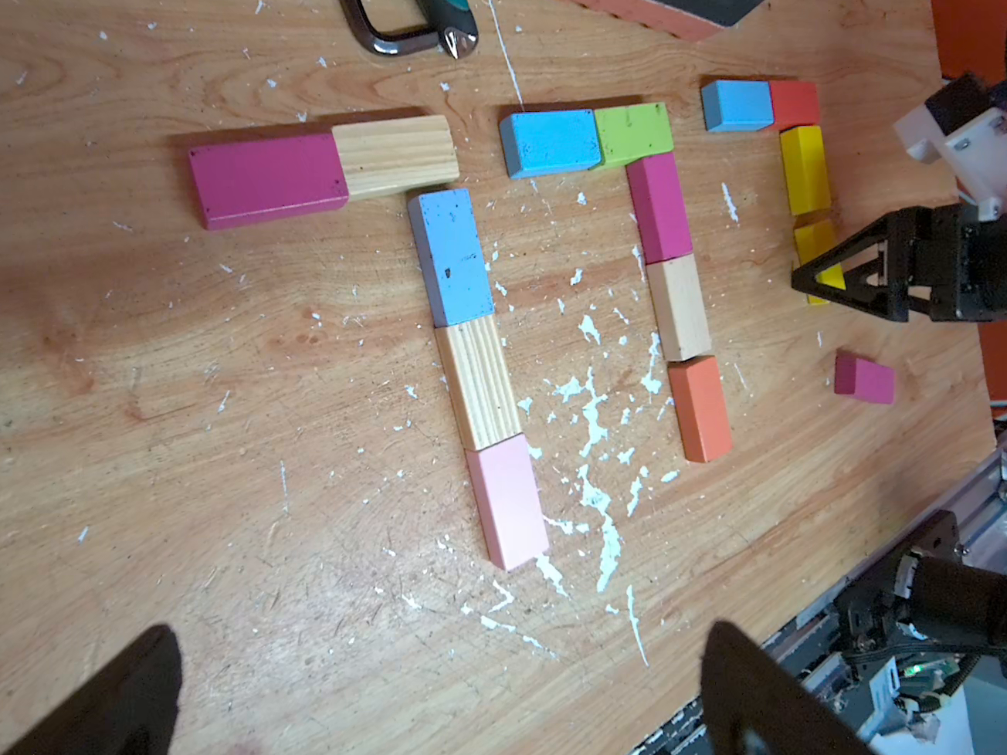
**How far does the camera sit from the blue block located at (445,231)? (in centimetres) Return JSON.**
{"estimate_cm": 25.1}

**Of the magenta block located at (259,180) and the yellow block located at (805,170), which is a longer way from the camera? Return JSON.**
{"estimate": "yellow block"}

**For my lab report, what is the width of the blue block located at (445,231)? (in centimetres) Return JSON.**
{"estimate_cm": 3.1}

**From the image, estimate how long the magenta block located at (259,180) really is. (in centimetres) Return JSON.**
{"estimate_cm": 5.9}

